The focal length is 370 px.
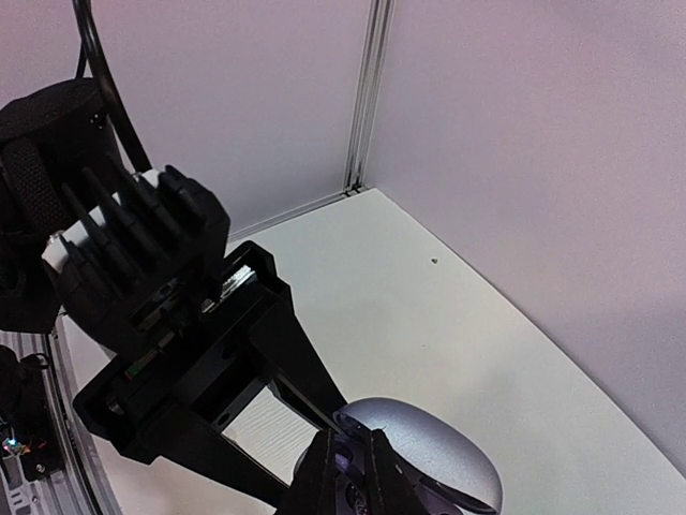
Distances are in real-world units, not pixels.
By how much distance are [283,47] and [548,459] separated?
0.764 metres

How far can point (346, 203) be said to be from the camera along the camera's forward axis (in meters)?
0.773

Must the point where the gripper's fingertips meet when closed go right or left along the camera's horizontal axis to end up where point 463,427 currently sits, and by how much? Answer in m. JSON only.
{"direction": "right", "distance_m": 0.166}

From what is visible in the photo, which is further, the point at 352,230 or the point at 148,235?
the point at 352,230

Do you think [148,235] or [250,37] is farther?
[250,37]

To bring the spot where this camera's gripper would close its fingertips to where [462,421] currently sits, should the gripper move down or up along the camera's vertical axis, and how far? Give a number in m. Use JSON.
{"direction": "down", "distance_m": 0.180}

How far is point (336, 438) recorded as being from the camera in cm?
10.5

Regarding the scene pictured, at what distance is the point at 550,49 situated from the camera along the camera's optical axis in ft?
1.295

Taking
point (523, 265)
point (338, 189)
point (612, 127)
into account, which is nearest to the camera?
point (612, 127)

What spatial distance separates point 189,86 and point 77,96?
42.6 centimetres

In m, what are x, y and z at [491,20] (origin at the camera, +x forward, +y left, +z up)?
(0.443, -0.222, 0.355)

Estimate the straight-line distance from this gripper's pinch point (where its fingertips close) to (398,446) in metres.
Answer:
0.014

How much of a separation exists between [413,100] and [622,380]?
62.9 centimetres

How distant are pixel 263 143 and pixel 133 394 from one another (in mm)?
598

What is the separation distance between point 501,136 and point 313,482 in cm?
57.5

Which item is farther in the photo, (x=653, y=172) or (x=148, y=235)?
(x=653, y=172)

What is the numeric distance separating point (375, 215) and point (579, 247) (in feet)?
1.342

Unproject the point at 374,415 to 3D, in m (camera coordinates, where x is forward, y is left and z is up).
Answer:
(0.102, -0.009, -0.048)

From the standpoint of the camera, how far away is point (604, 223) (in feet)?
1.422

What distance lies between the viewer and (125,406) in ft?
0.329

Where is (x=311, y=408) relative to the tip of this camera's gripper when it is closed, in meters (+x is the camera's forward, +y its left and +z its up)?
(0.030, 0.013, -0.001)

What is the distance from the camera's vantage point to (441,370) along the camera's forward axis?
520 millimetres

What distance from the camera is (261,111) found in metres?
0.590

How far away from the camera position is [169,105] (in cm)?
47.4

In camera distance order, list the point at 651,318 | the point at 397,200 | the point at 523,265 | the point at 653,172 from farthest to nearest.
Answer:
1. the point at 397,200
2. the point at 523,265
3. the point at 651,318
4. the point at 653,172

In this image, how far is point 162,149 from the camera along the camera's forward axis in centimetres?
51.0

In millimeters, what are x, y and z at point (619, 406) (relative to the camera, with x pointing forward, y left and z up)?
(486, -489, -266)
